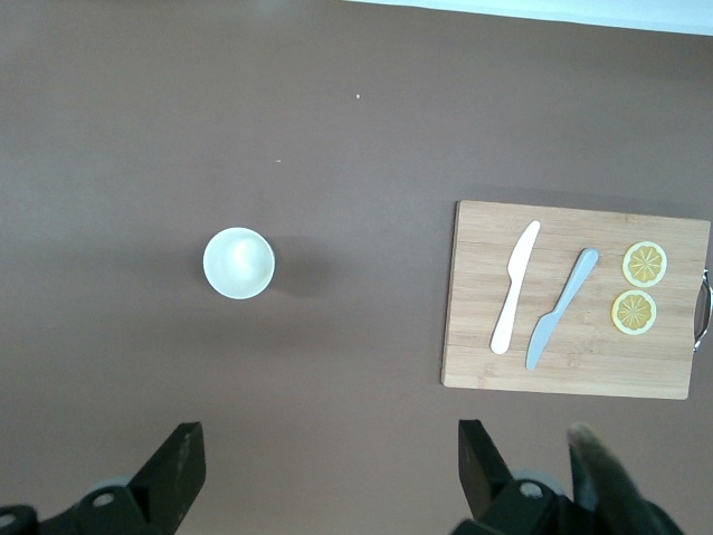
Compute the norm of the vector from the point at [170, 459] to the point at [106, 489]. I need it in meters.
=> 0.020
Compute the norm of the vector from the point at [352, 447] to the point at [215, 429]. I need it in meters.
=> 0.179
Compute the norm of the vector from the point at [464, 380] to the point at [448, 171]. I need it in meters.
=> 0.266
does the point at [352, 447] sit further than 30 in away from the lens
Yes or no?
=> No.
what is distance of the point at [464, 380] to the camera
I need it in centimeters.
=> 55.1
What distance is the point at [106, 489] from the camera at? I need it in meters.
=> 0.105
